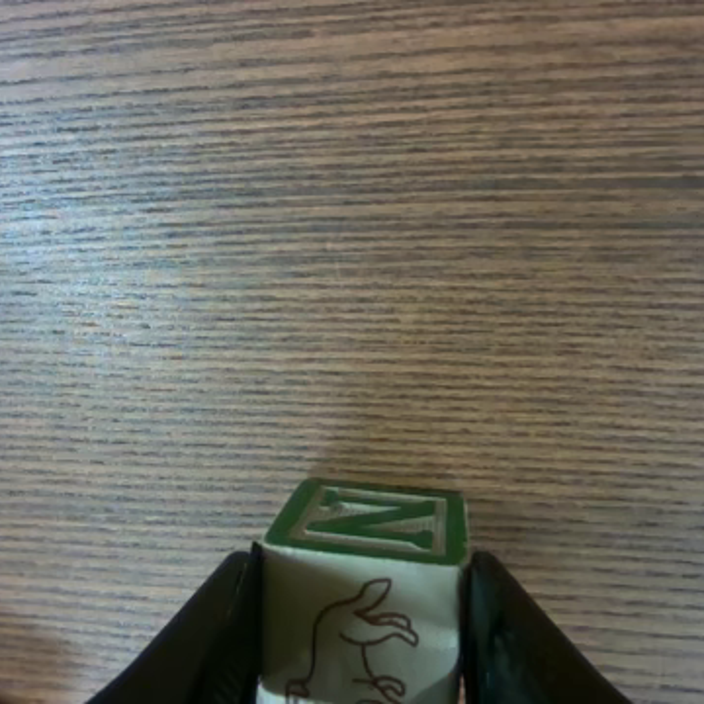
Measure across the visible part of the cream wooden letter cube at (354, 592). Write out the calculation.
True size ≈ 2.7 cm
Edge pixels: (265, 589), (458, 597)
Size in pixels = √((458 − 265)² + (597 − 589)²) = 193 px
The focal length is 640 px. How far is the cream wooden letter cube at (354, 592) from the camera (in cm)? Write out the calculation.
Distance = focal length × true size ÷ size in pixels = 640 × 2.7 ÷ 193 = 9.0 cm
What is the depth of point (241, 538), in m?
0.122
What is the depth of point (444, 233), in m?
0.110
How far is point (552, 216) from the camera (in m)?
0.107
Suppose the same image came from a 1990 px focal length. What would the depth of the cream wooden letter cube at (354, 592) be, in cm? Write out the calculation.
Distance = focal length × true size ÷ size in pixels = 1990 × 2.7 ÷ 193 = 27.8 cm
